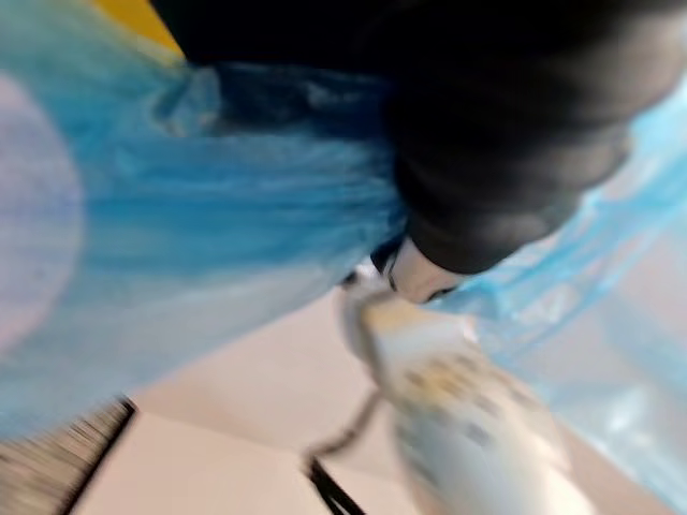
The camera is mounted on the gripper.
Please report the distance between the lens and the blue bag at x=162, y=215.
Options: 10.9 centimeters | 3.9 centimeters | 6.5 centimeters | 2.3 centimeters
10.9 centimeters
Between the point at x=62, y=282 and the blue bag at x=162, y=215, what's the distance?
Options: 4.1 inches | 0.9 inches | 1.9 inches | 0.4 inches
1.9 inches
